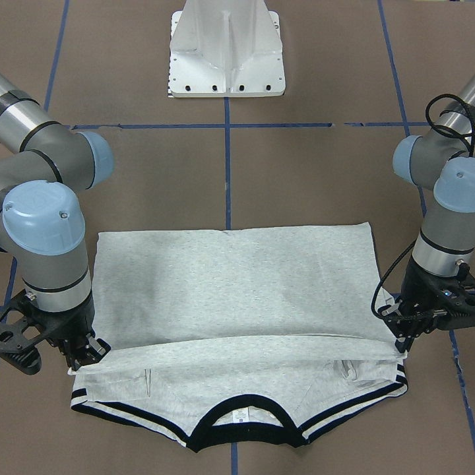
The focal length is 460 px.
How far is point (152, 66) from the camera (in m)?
1.06
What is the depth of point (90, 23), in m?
1.11
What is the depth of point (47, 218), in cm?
46.3
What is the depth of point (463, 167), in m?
0.57
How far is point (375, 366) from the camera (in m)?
0.77
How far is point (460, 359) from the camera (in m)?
0.81
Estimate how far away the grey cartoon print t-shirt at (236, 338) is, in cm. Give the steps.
Physical size ≈ 38.6 cm
Edge pixels: (232, 228), (241, 448)
Apparent size = sqrt((241 - 232)^2 + (448 - 228)^2) = 220 px
Distance from the camera = focal length * physical size / apparent size = 460 * 38.6 / 220 = 80.7 cm
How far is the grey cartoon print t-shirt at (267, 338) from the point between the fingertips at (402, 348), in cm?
22.7
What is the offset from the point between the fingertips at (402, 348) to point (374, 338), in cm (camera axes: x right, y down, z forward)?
-4.3, -1.3, 1.6
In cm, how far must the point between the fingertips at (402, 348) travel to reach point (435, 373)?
9.2
